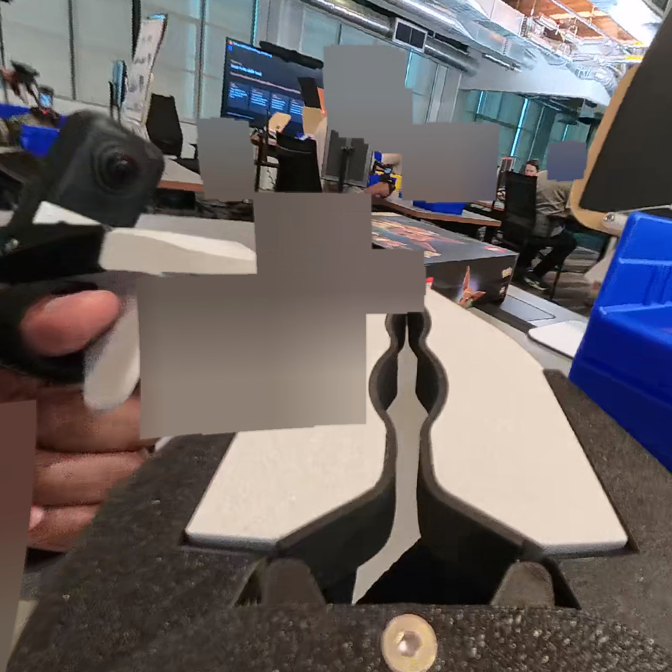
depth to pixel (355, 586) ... 8.3 inches
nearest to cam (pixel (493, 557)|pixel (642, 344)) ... pixel (493, 557)
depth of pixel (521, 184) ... 151.0 inches
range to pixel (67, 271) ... 6.7 inches
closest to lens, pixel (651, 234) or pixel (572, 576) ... pixel (572, 576)
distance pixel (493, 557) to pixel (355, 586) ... 6.6 inches
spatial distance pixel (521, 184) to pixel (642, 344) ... 163.8 inches
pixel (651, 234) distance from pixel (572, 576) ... 9.2 inches
